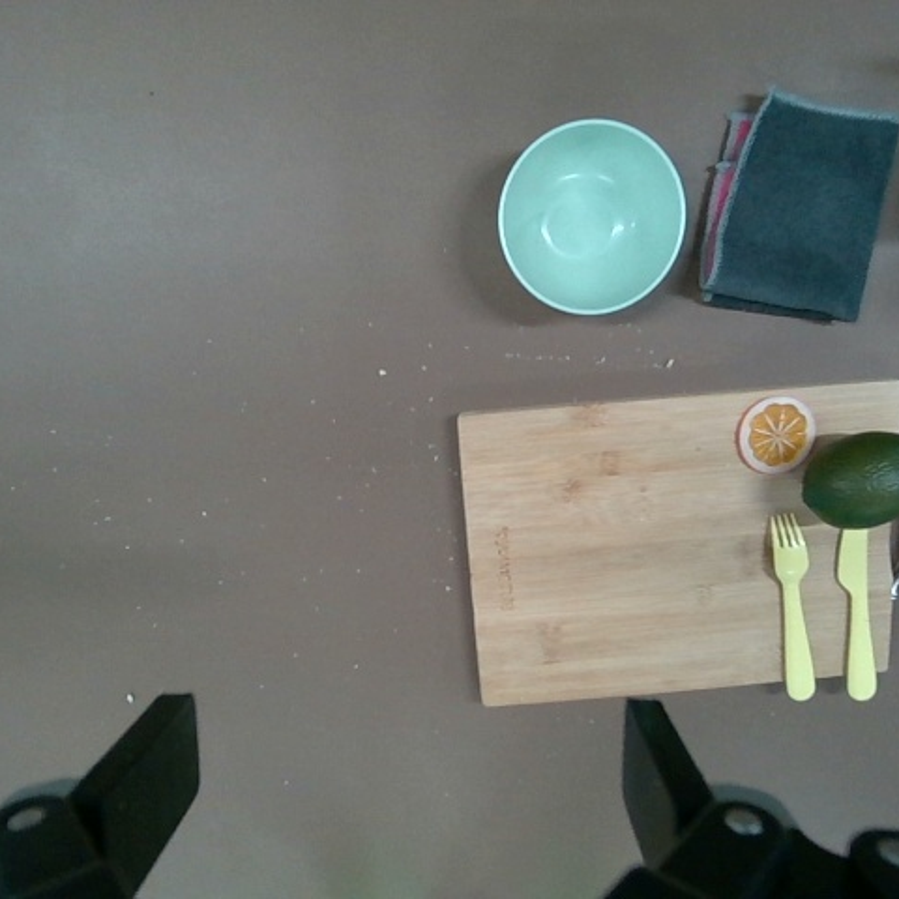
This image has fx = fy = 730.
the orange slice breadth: 57 mm
